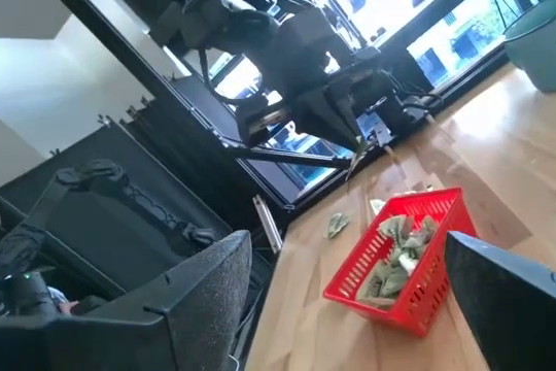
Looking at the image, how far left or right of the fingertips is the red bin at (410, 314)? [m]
0.067 meters to the right

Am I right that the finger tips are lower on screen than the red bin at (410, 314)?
No

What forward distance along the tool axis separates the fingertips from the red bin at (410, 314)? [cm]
Approximately 13.6 centimeters

